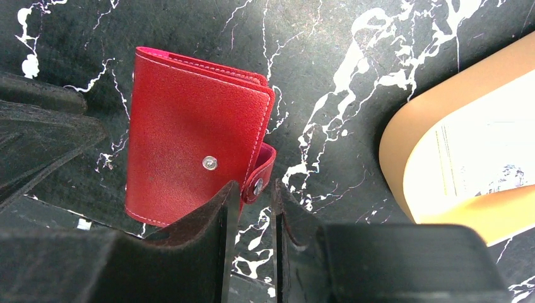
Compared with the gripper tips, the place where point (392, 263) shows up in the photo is lower.
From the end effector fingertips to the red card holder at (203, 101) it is 5.3 cm.
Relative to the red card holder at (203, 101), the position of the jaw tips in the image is lower.
